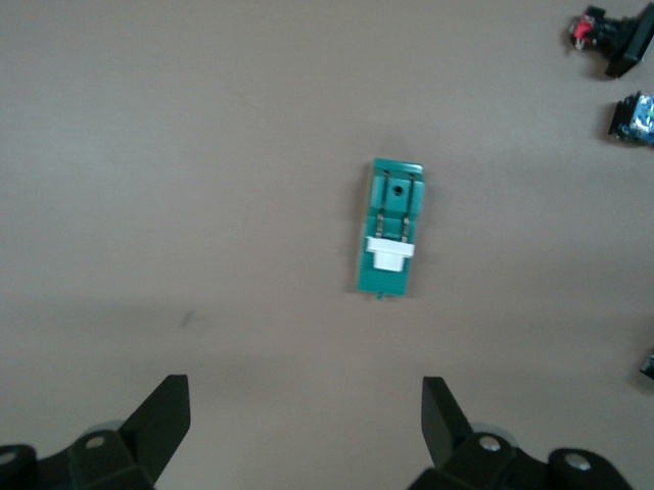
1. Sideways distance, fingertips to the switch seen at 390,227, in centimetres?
right by 6.1 centimetres
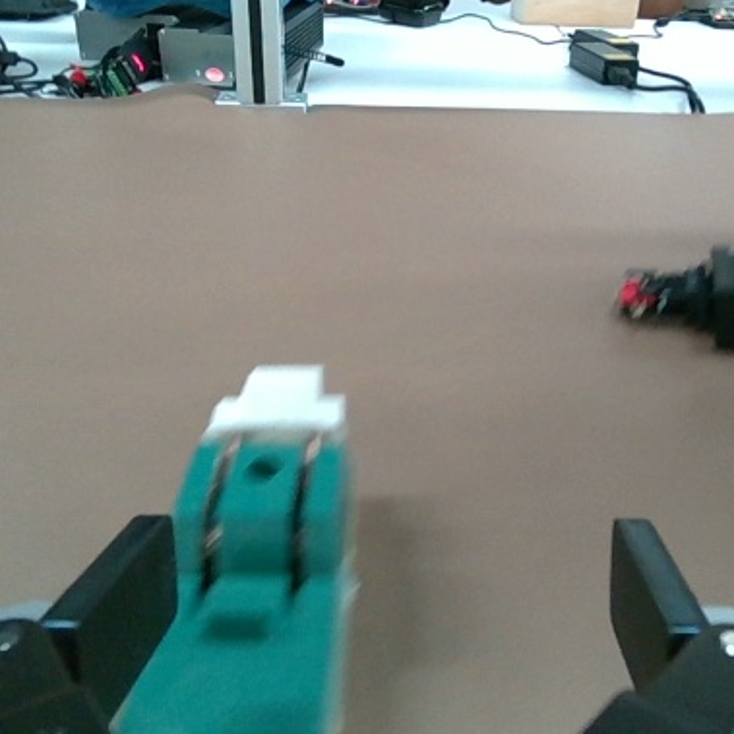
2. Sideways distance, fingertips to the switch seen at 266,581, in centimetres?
left by 3.2 centimetres
